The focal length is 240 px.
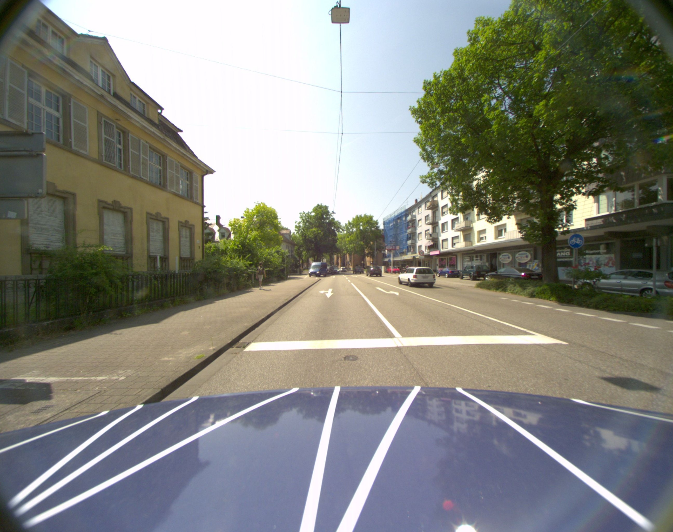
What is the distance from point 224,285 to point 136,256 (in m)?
4.27

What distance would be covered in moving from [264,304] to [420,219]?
4787 cm

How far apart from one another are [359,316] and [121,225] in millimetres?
12043

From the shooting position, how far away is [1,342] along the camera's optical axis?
440cm

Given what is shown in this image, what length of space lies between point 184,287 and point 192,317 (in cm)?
361

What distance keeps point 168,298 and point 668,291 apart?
20353 millimetres

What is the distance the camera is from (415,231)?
55.1 metres

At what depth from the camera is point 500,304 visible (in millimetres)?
10637

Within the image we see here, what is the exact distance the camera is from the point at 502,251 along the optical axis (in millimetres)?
25612

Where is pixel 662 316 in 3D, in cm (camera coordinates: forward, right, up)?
(700, 962, -141)

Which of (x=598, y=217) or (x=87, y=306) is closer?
(x=87, y=306)

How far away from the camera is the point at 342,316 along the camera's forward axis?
27.7 ft

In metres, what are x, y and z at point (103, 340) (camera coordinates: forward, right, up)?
(5.40, -5.35, -1.65)

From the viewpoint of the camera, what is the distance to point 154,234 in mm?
13133

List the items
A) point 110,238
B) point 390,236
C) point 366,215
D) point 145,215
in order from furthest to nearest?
point 366,215, point 390,236, point 145,215, point 110,238

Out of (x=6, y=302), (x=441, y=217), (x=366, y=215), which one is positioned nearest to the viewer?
(x=6, y=302)

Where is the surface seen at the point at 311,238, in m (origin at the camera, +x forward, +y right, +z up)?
(53.36, -6.01, 6.71)

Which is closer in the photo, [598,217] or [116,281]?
[116,281]

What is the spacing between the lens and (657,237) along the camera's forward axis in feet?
39.9

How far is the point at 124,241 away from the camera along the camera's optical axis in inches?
445

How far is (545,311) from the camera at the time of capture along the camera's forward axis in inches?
360

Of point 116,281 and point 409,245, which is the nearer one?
point 116,281

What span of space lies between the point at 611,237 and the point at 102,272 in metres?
24.1
